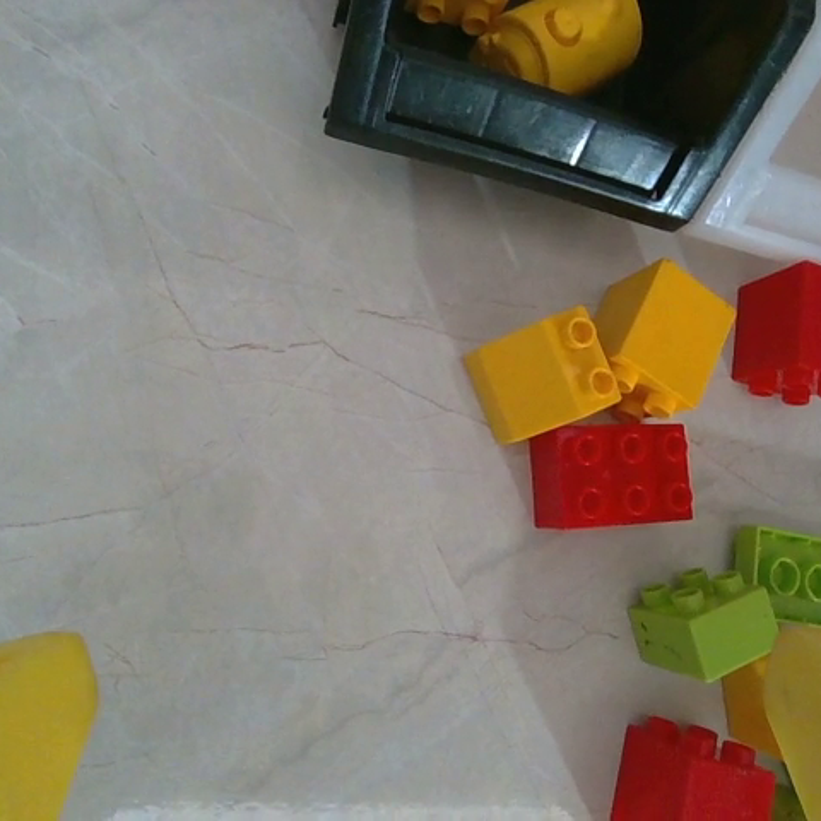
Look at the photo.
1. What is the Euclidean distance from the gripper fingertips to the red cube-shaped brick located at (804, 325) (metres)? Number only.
0.197
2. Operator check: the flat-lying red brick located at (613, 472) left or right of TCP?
right
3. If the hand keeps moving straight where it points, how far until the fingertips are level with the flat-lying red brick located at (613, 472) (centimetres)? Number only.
11.2
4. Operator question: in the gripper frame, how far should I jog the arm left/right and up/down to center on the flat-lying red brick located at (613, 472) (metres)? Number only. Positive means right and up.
0.059, -0.036
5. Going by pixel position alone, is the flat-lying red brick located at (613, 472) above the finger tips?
yes
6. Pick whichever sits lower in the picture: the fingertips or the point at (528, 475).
the fingertips
